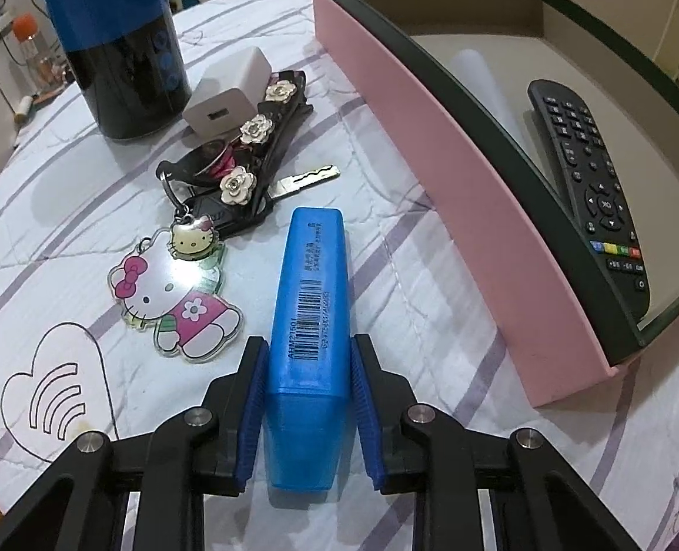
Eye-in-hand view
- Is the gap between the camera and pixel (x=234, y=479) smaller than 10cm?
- yes
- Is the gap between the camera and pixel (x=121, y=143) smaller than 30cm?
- yes
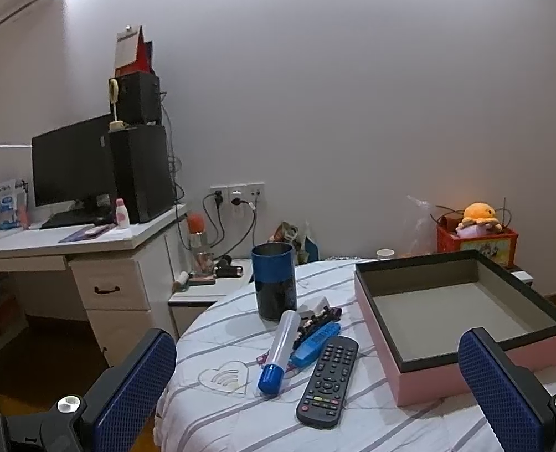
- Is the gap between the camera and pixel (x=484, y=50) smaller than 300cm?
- yes
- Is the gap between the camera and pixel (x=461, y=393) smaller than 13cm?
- no
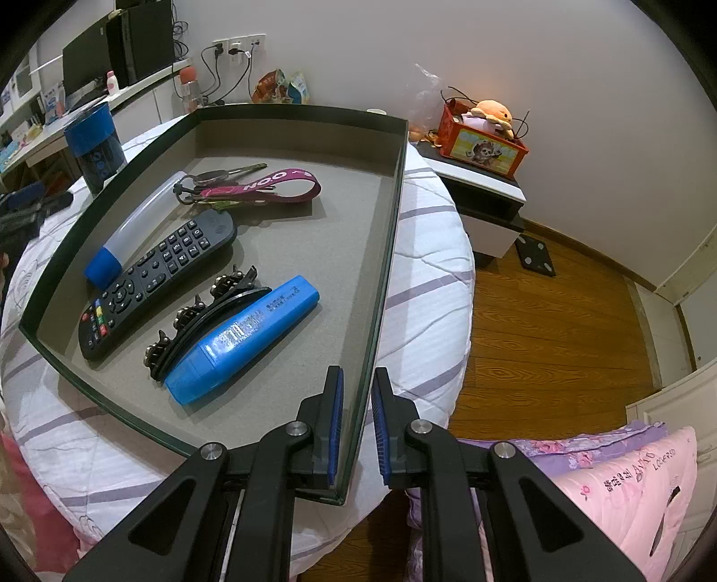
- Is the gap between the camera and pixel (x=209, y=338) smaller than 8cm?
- no
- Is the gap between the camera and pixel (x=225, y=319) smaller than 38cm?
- yes
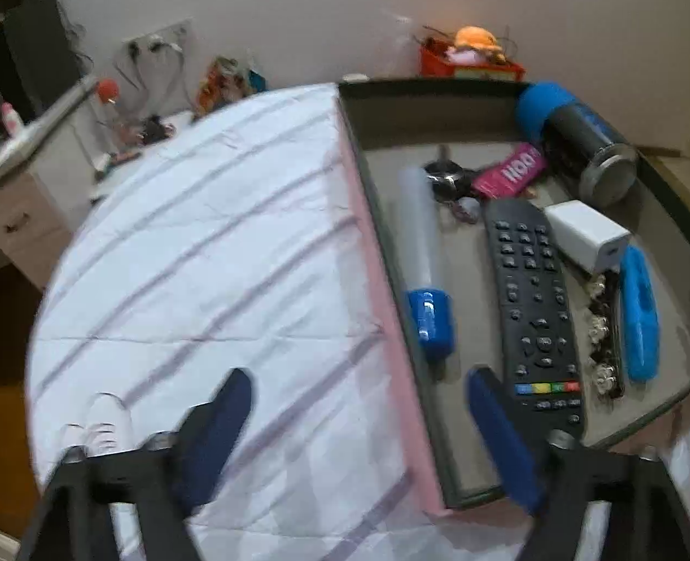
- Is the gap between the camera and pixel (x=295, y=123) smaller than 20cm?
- no
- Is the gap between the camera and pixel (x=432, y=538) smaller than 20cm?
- yes
